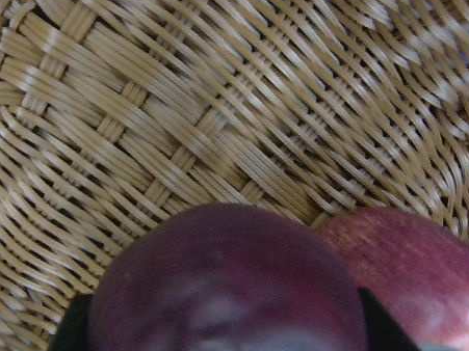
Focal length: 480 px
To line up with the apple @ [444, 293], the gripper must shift right.
